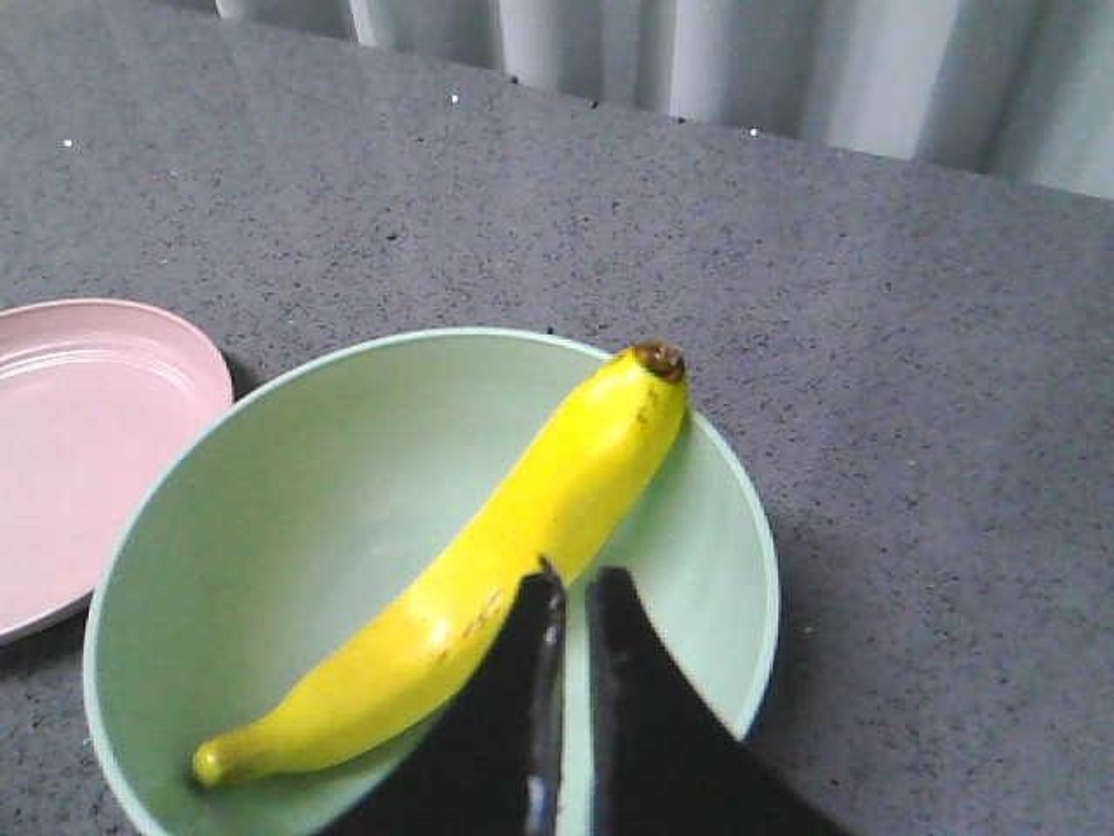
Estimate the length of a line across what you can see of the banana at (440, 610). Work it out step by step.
True size ≈ 17.4 cm
Opposite edges: (270, 774), (684, 378)
Apparent size = √((684 - 270)² + (774 - 378)²) = 573 px
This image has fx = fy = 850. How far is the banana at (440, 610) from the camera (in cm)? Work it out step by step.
Distance = focal length · true size / apparent size = 850 · 17.4 / 573 = 25.8 cm
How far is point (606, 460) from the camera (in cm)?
27.2
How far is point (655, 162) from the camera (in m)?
0.56
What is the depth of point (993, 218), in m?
0.51
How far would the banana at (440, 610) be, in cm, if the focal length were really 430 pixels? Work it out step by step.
Distance = focal length · true size / apparent size = 430 · 17.4 / 573 = 13.1 cm
